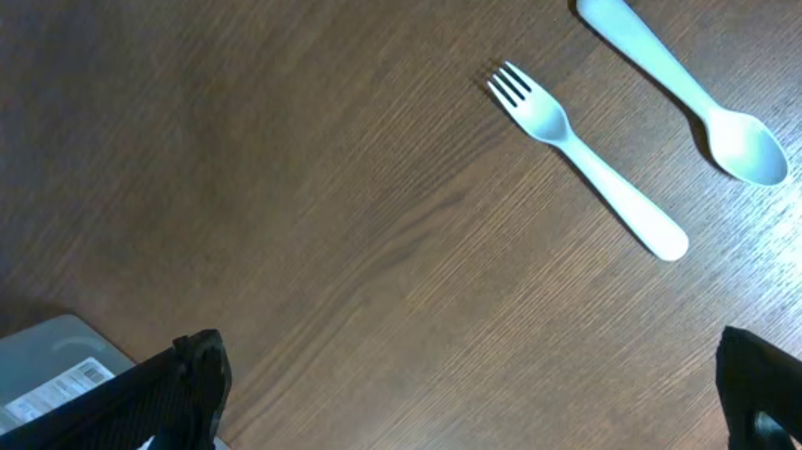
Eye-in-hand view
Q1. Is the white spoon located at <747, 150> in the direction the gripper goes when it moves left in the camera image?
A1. No

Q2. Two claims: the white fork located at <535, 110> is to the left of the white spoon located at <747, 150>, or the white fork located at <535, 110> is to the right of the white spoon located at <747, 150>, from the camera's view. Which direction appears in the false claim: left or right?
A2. Right

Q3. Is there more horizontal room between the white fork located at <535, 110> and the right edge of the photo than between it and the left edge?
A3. No

